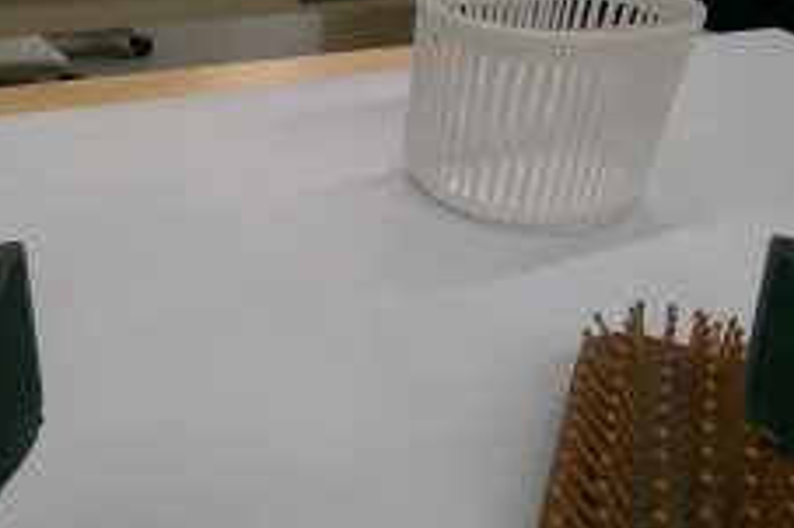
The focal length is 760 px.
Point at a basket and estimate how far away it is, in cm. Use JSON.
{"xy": [543, 103], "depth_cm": 31.4}
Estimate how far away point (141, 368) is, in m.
0.257
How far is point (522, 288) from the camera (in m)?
0.310
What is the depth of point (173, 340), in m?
0.271
